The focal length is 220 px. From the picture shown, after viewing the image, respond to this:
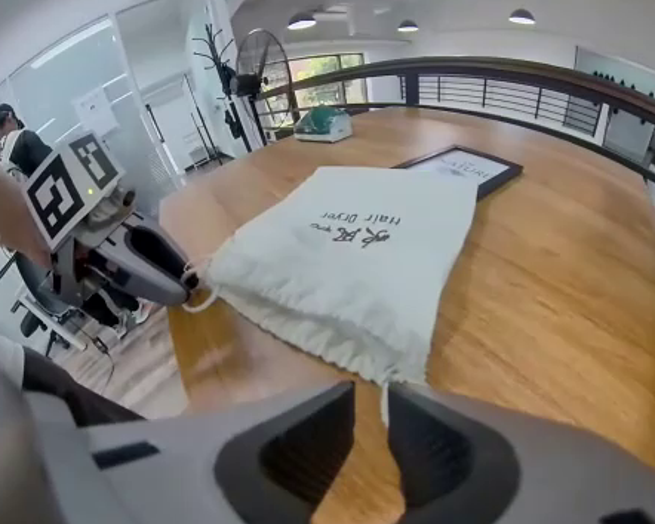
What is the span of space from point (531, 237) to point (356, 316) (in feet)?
0.74

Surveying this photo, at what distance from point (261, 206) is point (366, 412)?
33.7cm

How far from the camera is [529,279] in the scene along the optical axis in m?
0.16

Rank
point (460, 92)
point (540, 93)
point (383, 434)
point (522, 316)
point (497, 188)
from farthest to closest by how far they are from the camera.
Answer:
point (460, 92), point (540, 93), point (497, 188), point (522, 316), point (383, 434)

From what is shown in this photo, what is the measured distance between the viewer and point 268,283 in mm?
213

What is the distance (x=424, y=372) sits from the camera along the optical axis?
0.13m

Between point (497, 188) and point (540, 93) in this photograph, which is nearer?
point (497, 188)

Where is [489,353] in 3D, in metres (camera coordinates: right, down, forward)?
(0.118, 0.068, 0.131)

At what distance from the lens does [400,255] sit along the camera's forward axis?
0.20 metres

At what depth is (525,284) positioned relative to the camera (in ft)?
0.52

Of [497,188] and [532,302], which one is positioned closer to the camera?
[532,302]

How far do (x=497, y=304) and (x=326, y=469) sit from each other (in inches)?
6.94

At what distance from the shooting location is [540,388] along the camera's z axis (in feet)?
0.33

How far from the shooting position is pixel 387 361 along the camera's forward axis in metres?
0.14

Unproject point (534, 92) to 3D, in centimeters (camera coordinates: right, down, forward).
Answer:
(450.9, -408.4, 311.5)

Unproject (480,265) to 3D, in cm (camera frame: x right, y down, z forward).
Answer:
(14.9, 0.2, 18.7)

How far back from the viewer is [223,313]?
225mm

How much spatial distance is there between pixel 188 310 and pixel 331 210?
8.17 inches

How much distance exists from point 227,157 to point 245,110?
268.0 cm

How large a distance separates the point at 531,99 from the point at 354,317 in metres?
6.79

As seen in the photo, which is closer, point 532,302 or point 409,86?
point 532,302

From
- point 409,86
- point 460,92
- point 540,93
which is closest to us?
point 409,86

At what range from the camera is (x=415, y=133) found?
1.694ft
